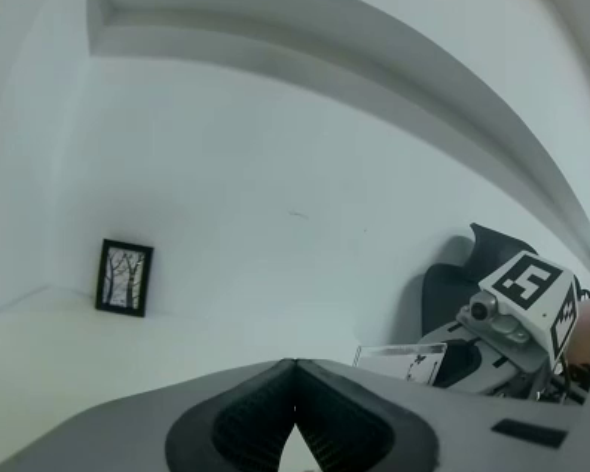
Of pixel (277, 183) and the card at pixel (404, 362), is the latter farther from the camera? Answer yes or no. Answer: No.
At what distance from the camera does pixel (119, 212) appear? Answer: About 41.2 cm.
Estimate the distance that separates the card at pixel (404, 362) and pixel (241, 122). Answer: About 50.5 cm.
